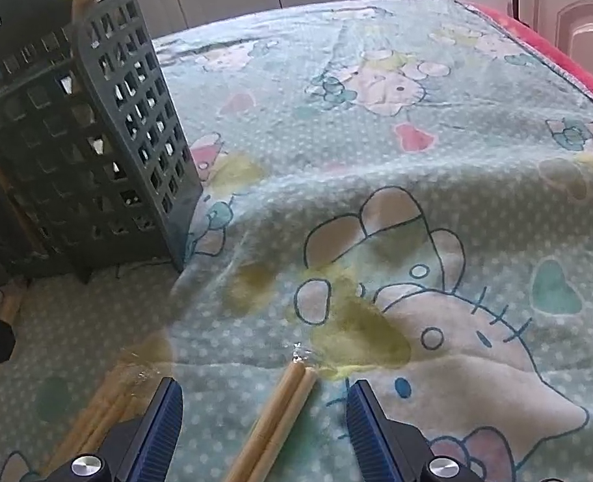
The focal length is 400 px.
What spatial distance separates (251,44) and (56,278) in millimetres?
330

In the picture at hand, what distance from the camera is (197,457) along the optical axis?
0.116 metres

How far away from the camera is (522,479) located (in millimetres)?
91

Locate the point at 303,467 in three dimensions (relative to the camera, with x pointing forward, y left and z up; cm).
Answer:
(10.7, -0.3, -6.8)

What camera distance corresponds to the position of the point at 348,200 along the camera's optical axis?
0.586 ft

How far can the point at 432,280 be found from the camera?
149mm

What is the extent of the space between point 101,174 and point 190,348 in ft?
0.263

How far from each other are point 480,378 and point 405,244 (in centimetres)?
6.6

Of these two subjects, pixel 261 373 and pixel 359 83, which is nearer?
pixel 261 373

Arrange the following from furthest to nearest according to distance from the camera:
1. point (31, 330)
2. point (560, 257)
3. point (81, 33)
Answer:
1. point (31, 330)
2. point (560, 257)
3. point (81, 33)

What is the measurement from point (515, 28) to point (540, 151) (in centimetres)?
28.7

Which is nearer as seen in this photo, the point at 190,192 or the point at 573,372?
the point at 573,372

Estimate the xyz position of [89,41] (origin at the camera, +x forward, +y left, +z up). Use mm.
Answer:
(114, 70, 73)

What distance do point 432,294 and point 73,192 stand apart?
0.154 meters

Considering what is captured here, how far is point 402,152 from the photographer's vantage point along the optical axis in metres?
0.212

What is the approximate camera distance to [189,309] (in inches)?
6.39

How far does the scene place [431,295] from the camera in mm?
143

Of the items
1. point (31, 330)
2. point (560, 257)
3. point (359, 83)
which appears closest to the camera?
point (560, 257)

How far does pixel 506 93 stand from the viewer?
0.252 meters

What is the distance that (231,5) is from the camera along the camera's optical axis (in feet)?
4.773

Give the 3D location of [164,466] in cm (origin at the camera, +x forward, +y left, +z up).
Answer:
(8.8, 3.4, -5.8)

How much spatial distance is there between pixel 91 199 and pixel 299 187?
0.097 metres

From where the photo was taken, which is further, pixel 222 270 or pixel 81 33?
pixel 222 270
